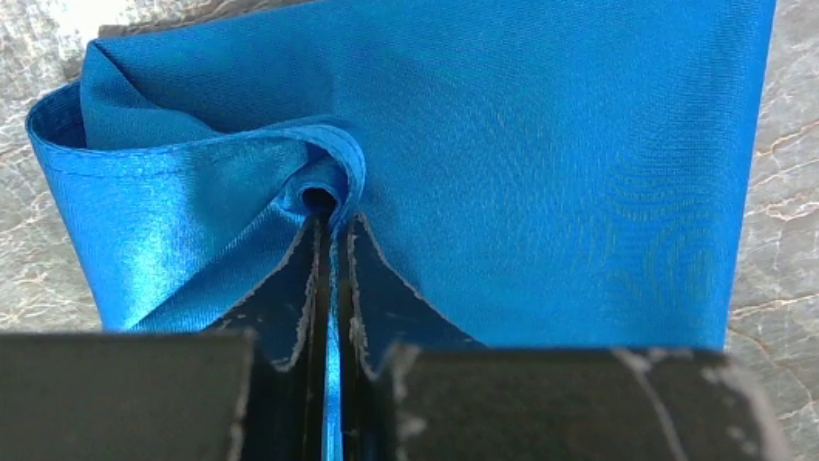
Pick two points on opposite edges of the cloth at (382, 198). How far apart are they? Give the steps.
Actual span ≈ 18.2 cm
Edge pixels: (80, 260), (754, 123)
Span in pixels = √((754 − 80)² + (260 − 123)²) = 688 px
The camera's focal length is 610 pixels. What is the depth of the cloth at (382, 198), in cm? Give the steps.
Distance from the camera = focal length × actual span ÷ span in pixels = 610 × 18.2 ÷ 688 = 16.1 cm
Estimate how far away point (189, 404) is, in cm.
3.1
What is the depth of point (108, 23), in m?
0.131
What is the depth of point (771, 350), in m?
0.220
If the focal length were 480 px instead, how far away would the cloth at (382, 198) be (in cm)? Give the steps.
Distance from the camera = focal length × actual span ÷ span in pixels = 480 × 18.2 ÷ 688 = 12.7 cm
